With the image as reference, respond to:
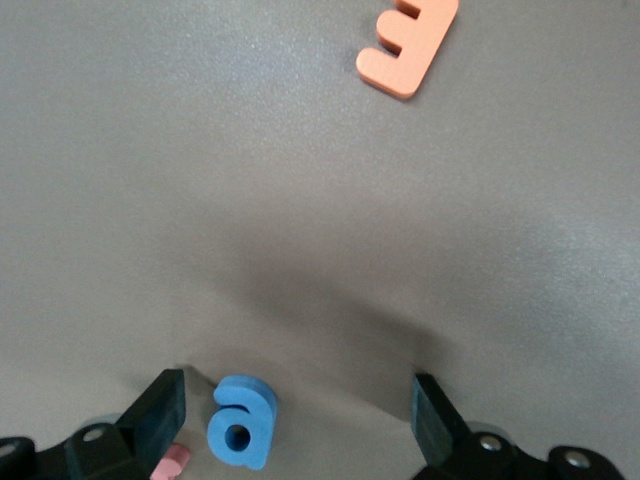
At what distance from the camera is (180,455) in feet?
0.50

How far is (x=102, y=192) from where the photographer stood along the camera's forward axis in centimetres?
13.9

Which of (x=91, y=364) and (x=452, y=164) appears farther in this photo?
(x=91, y=364)

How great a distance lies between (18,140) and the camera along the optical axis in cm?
13.8

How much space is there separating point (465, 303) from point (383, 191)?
0.05m

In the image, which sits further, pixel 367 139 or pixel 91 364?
pixel 91 364

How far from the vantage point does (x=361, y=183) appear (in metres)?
0.13

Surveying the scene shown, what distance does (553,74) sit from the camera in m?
0.12

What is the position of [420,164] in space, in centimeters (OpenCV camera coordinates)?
(3.2, -2.6, 12.8)

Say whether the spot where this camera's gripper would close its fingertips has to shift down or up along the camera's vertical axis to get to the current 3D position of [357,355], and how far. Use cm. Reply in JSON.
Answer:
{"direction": "up", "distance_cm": 2.2}

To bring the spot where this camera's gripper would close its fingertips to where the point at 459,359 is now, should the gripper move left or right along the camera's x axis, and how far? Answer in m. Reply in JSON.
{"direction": "right", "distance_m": 0.059}

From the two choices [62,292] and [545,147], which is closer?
[545,147]

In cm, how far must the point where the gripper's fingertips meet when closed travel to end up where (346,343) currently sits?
4.0

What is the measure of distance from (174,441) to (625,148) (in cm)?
19.3

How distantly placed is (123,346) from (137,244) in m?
0.04

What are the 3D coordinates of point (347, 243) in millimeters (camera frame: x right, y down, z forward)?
(8, 0, 134)

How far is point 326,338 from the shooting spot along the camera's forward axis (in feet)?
0.46

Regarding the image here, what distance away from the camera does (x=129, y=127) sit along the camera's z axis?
13.4 cm

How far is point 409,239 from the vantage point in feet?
0.43

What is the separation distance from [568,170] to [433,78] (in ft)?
0.17

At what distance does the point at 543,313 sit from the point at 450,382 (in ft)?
0.13

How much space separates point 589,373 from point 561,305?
0.03 meters

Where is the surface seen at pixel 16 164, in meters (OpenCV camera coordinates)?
(-0.112, -0.029, 0.140)

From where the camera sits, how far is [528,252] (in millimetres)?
129

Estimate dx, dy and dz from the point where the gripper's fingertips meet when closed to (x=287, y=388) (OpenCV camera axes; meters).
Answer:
(-0.003, -0.008, -0.019)
